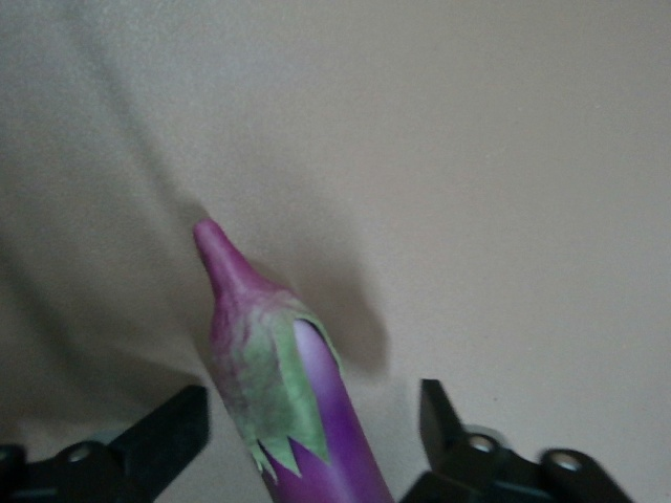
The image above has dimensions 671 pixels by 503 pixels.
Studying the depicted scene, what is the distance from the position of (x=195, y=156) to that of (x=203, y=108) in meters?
0.01

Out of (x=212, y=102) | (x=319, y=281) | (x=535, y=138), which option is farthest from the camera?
(x=535, y=138)

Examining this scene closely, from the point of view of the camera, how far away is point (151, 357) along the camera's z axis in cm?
12.8

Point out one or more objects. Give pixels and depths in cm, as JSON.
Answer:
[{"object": "eggplant", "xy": [315, 419], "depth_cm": 11.8}]

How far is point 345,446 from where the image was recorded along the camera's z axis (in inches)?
4.92

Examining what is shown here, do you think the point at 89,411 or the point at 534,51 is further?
the point at 534,51

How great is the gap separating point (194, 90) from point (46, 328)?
81 mm

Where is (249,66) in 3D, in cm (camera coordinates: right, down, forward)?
(-2.7, -5.7, 12.2)

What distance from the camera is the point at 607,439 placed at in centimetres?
23.0

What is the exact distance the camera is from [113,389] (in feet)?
0.41

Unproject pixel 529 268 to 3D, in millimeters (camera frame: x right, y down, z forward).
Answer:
(85, 6, 181)

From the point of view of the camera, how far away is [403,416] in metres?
0.17

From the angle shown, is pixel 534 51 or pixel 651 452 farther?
pixel 651 452

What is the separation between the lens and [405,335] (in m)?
0.16

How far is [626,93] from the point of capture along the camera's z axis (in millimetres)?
182

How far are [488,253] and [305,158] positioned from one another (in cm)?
8.8

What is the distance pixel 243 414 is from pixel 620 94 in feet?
0.67

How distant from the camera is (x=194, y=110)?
119mm
